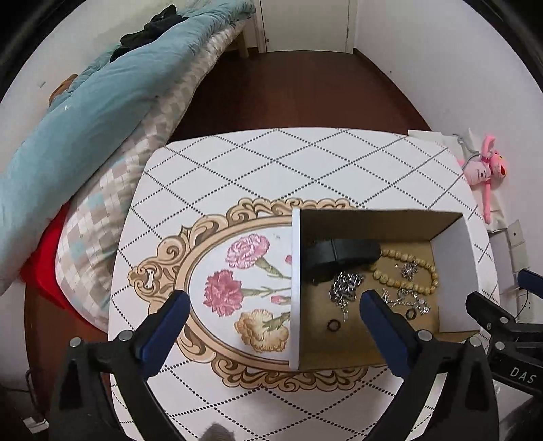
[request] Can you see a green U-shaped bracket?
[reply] No.
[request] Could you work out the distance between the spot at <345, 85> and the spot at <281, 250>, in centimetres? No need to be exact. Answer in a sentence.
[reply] They're about 140 centimetres apart.
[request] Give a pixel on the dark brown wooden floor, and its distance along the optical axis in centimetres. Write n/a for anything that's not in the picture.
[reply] <305, 91>, 106 centimetres
